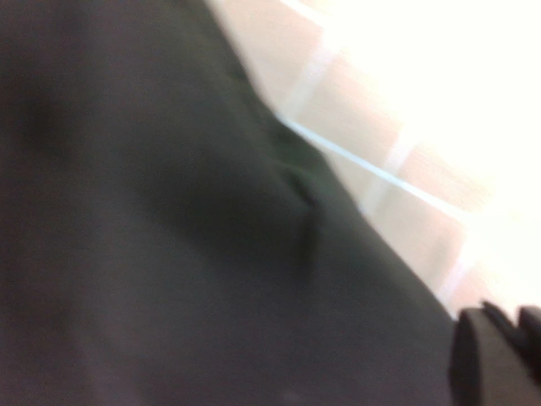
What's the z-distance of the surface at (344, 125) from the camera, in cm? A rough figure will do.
About 18cm

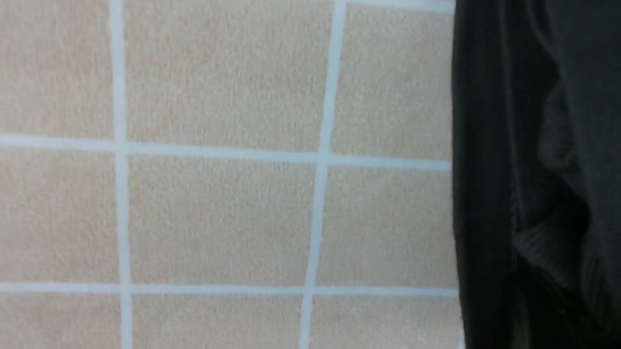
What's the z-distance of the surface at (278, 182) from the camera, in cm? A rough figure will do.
About 15cm

